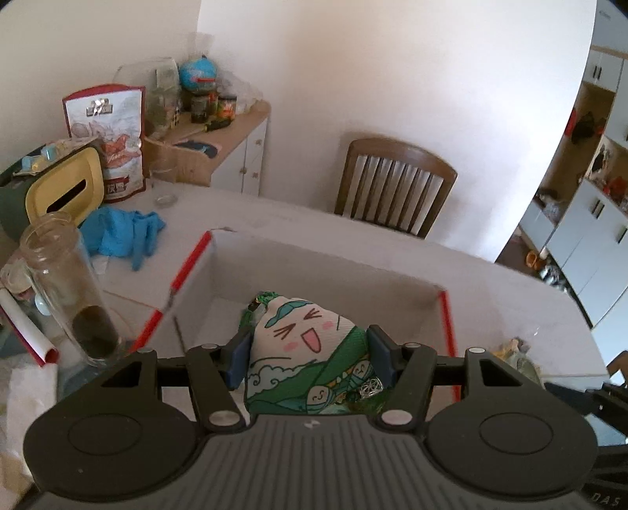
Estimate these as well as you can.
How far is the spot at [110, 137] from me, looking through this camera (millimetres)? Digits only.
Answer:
397
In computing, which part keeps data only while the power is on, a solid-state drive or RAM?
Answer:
RAM
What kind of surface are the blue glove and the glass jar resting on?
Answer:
They are on a light-colored tabletop in a room.
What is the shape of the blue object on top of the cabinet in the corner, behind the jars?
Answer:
Round
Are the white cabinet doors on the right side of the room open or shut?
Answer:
Mostly shut
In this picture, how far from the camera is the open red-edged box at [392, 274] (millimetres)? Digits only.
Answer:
309
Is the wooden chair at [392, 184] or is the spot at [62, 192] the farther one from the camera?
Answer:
wooden chair
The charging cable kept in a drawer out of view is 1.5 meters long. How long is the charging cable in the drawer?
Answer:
The charging cable is 1.5 meters long.
